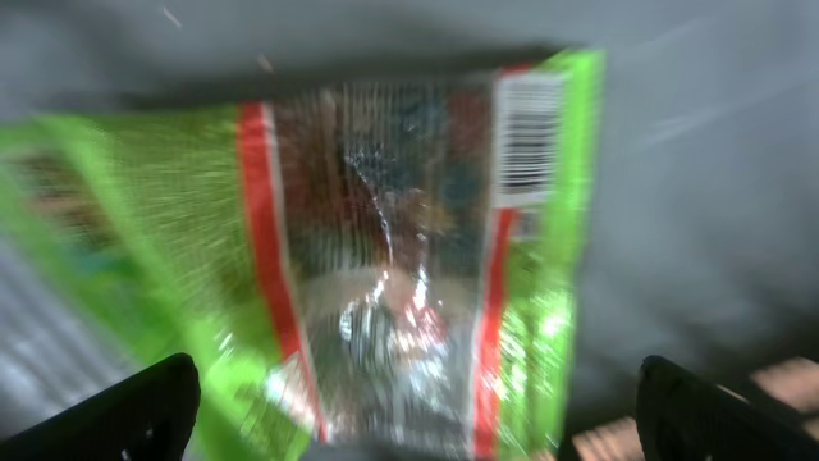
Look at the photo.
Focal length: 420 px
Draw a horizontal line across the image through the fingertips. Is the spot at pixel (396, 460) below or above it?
Below.
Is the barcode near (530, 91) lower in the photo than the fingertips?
No.
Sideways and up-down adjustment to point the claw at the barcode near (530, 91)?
0.036 m right; 0.055 m up.
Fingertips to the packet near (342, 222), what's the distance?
0.062 m.
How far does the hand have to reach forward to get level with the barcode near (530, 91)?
0.060 m.
